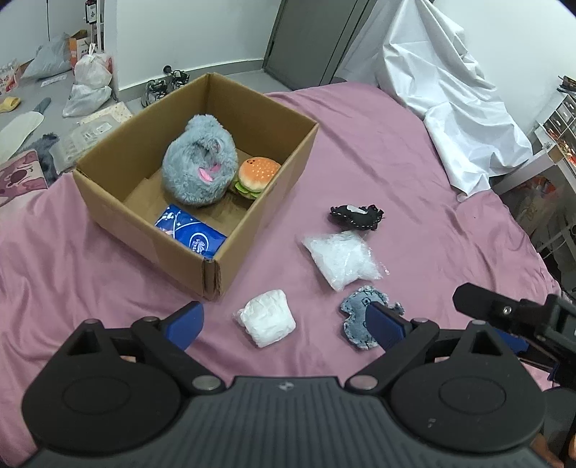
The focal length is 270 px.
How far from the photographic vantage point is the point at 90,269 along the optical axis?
8.40 inches

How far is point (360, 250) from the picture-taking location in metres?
0.267

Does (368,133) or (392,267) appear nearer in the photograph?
(392,267)

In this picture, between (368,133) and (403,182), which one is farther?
(368,133)

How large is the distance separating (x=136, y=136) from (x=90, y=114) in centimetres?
108.0

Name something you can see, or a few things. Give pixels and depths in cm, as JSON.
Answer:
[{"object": "white wad", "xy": [268, 317], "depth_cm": 22.2}, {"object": "blue packet", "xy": [191, 236], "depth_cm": 23.4}, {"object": "white sheet", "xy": [450, 108], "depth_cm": 56.6}, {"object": "grey furry plush", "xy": [200, 166], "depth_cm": 24.4}, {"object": "open cardboard box", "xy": [230, 248], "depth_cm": 17.9}, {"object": "burger plush", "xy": [256, 176], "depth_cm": 27.3}]

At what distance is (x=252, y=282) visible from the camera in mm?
259

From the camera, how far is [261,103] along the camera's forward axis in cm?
27.2

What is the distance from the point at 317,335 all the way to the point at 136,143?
26.0cm

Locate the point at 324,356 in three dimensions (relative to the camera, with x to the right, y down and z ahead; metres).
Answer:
(0.036, 0.108, 0.233)

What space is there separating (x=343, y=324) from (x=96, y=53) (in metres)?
1.362

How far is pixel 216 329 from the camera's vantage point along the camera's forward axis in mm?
224

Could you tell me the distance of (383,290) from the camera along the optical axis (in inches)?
11.13

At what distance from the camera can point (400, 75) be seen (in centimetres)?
55.5

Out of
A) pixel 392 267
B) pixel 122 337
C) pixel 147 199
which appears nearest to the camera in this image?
pixel 122 337

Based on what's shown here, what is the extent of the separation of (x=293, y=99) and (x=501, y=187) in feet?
2.274

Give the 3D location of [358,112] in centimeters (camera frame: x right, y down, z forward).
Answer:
(14.9, -26.1, 48.6)

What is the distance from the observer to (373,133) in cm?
45.5
